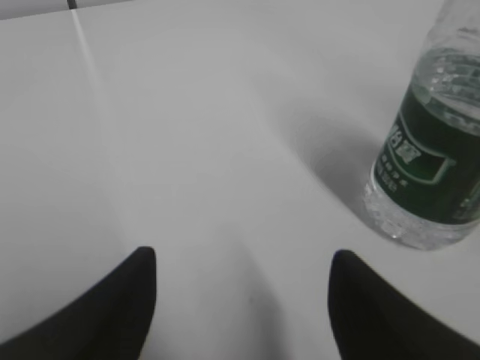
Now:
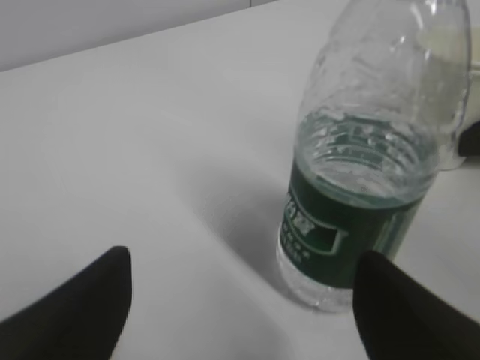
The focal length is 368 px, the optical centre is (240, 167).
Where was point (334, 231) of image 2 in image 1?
[442, 159]
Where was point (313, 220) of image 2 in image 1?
[420, 147]
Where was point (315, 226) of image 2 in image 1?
[421, 153]
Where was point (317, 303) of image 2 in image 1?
[401, 237]
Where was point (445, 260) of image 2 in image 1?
out of view
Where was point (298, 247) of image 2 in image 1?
[396, 176]
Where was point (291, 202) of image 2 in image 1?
[397, 132]
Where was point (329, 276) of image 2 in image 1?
[423, 206]
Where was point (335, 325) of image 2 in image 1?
[415, 261]
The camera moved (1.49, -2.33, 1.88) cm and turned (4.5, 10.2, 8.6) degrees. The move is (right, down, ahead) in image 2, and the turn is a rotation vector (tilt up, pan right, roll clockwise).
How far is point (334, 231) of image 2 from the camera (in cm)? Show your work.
In image 1: (442, 159)
Lens distortion: small
With the camera's turn undone = (442, 159) rotated by (-4.5, -10.2, -8.6) degrees = (363, 164)
Shift in y = 164 - 231 = -67 px
Pixels from centre = 164 - 167 = -3 px
Depth = (focal length * move down - pixels from centre * move ahead) / shift = (368 * (-2.33) - (-3) * 1.88) / (-67) = (-857.44 - (-5.64)) / (-67) = -851.8 / (-67) = 12.7 cm
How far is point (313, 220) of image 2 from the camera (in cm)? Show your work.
In image 1: (420, 147)
Lens distortion: small
With the camera's turn undone = (420, 147) rotated by (-4.5, -10.2, -8.6) degrees = (342, 156)
Shift in y = 156 - 220 = -64 px
Pixels from centre = 156 - 167 = -11 px
Depth = (focal length * move down - pixels from centre * move ahead) / shift = (368 * (-2.33) - (-11) * 1.88) / (-64) = (-857.44 - (-20.68)) / (-64) = -836.76 / (-64) = 13.1 cm
